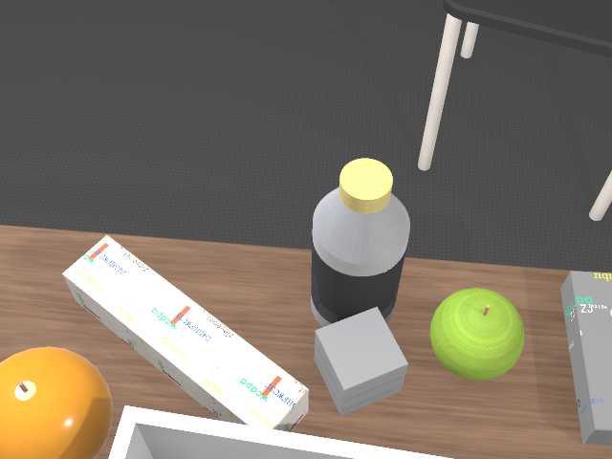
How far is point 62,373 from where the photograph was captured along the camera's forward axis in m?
0.453

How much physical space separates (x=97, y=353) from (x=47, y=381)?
0.090 m

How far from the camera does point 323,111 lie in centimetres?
183.4

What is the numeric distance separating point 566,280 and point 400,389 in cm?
14.5

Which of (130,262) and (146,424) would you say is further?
(130,262)

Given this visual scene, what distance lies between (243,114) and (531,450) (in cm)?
142.0

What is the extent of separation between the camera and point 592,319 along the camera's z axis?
523 millimetres

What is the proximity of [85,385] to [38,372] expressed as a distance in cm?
2.7

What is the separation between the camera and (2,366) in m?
0.458

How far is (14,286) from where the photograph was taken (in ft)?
1.858

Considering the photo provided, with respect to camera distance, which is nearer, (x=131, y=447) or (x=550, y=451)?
(x=131, y=447)

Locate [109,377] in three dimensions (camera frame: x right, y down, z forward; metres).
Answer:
(-0.132, 0.100, 0.527)

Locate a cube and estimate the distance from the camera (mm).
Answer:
[360, 360], 487 mm

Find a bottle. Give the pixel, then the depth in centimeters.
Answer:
(358, 245), 45.7 centimeters

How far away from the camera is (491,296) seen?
503mm

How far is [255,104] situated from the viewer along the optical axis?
1.845 metres

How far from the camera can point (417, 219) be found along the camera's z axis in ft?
5.452

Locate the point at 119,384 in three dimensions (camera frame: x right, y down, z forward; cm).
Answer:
(-12.5, 10.4, 52.4)

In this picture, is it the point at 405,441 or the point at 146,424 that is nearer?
the point at 146,424
